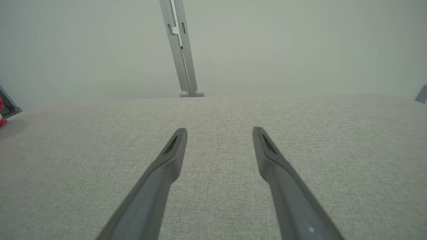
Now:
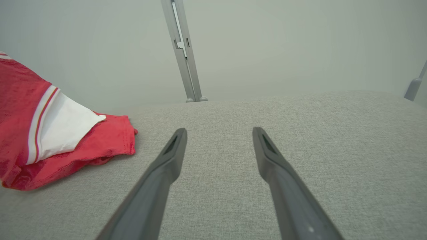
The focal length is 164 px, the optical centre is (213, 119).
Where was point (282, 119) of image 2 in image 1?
[291, 127]
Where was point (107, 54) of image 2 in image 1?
[93, 37]
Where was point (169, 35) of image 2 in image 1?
[163, 19]
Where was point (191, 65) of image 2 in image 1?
[187, 56]
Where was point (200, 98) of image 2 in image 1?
[196, 92]
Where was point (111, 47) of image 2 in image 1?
[97, 30]
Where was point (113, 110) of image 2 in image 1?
[92, 103]
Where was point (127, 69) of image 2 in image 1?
[116, 55]
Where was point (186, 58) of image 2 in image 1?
[181, 47]
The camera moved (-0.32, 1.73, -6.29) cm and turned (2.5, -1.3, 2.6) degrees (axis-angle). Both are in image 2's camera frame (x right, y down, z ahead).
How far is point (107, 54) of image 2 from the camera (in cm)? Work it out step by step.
In image 1: (93, 37)
Lens distortion: small
Corrected for the turn = (93, 37) rotated by (-2.5, 1.3, -2.6) degrees = (98, 52)
Shift in x = 98 - 107 = -9 px, too small to triangulate
Depth by eye ≈ 71.9 cm
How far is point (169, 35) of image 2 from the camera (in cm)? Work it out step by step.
In image 1: (163, 19)
Lens distortion: small
Corrected for the turn = (163, 19) rotated by (-2.5, 1.3, -2.6) degrees = (164, 31)
Shift in x = 164 - 169 = -5 px, too small to triangulate
Depth by eye ≈ 66.0 cm
